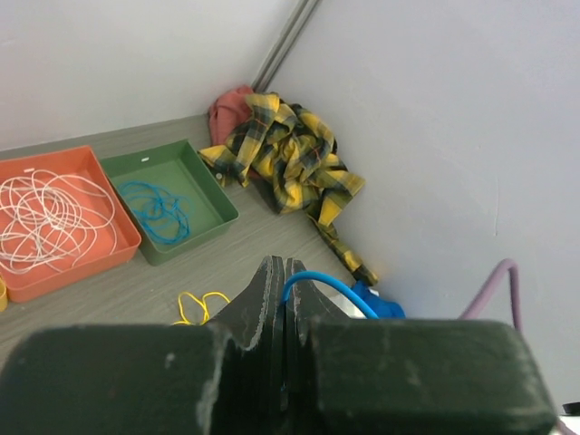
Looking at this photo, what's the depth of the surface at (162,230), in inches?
That's 26.0 in.
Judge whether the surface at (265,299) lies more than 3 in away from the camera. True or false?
true
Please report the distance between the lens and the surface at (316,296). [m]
It's roughly 0.095 m from the lens.
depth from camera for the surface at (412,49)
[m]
Estimated at 0.645 m.
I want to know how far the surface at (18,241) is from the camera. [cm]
The depth is 52.6 cm.
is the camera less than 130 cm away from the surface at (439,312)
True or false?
true
